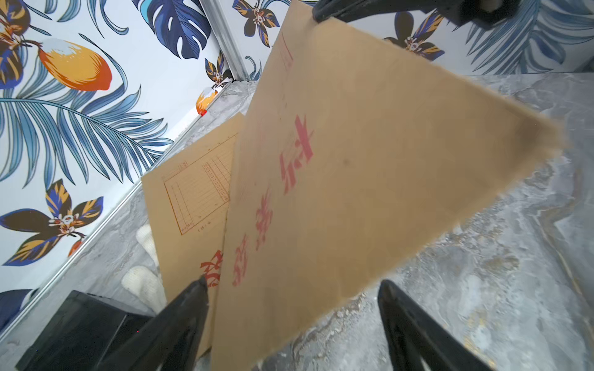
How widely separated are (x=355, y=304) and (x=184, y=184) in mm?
310

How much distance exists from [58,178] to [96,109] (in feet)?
0.406

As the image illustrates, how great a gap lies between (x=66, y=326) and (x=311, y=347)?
252mm

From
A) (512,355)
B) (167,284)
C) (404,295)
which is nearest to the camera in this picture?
(404,295)

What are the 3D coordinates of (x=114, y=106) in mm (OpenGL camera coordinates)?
(-338, 122, -394)

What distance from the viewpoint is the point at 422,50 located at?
420mm

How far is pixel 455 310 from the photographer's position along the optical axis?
18.5 centimetres

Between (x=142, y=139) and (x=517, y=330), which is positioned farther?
(x=142, y=139)

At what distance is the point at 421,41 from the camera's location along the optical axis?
0.411 m

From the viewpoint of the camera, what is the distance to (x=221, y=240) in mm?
273

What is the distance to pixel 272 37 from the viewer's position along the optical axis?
0.532 metres

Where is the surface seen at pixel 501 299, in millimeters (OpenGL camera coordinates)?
(184, -102, -182)

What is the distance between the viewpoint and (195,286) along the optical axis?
89 mm

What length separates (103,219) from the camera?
1.296 feet

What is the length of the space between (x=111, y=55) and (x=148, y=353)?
0.503 m

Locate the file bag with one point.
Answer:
[369, 160]

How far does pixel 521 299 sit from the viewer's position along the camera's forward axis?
17.9cm

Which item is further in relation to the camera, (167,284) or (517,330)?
(167,284)
